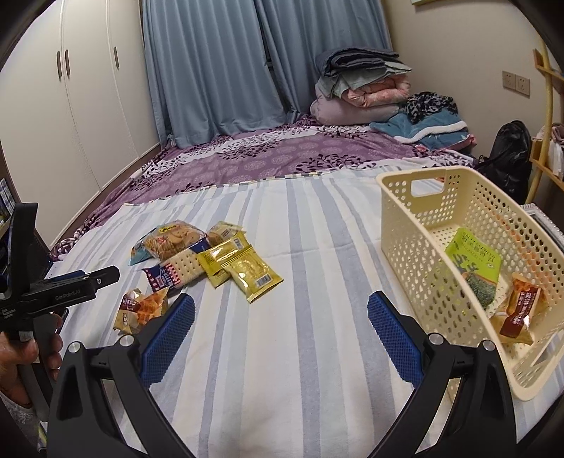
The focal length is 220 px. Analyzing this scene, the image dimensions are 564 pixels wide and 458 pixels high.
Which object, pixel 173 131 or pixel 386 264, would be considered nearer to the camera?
pixel 386 264

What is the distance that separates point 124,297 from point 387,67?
1.497m

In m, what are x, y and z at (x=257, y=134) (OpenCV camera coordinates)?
(-0.150, -0.626, 1.293)

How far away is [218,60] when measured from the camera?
1.100m

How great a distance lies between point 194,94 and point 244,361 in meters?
1.601

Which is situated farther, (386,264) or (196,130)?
(196,130)

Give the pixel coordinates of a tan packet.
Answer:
(518, 310)

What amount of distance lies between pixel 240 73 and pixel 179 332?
5.148 ft

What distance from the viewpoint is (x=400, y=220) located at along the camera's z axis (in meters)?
0.202

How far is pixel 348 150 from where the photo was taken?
886 mm

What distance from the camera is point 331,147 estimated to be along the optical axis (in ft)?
3.096

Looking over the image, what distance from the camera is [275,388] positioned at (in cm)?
16.8

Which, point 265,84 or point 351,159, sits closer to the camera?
point 351,159

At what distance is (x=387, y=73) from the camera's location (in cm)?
90.2

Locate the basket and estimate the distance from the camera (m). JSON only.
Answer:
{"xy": [416, 247], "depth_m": 0.182}

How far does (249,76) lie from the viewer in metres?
1.193

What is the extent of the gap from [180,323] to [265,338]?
5.79 inches

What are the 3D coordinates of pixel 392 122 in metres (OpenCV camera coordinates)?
(0.673, -0.667, 1.072)

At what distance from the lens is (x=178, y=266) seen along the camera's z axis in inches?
11.62

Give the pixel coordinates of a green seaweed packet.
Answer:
[474,262]
